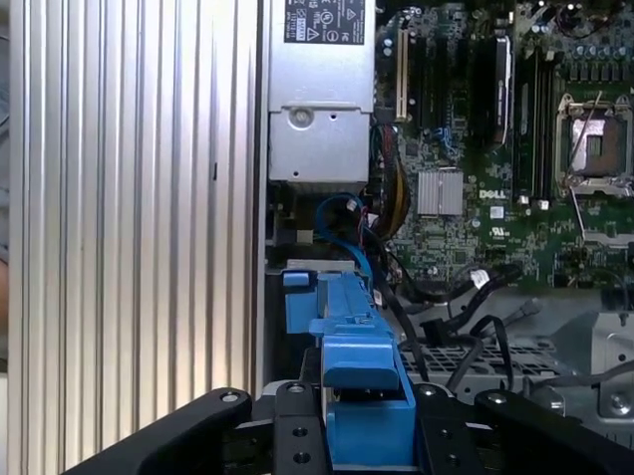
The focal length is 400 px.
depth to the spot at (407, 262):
39.1 centimetres
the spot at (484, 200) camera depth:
38.9 centimetres
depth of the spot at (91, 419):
41.7 centimetres
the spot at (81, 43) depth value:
41.2 centimetres
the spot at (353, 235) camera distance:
31.7 centimetres
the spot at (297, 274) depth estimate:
25.5 centimetres
